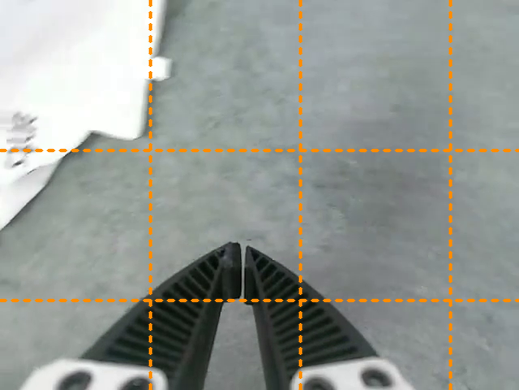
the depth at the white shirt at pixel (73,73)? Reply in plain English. Its depth is about 10.3 inches.
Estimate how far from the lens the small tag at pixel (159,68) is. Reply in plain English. I'd say 10.8 inches.
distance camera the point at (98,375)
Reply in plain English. Close to 2.7 inches.
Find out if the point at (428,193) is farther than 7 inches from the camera Yes
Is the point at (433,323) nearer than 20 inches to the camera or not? Yes
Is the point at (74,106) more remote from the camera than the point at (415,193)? No
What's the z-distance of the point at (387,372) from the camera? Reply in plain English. I'd estimate 2.9 inches.
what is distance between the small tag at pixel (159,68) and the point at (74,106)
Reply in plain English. Best guess: 2.6 inches.
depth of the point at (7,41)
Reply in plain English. Estimated at 10.0 inches.
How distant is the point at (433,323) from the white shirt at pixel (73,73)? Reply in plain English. Straight line: 14.0 inches.
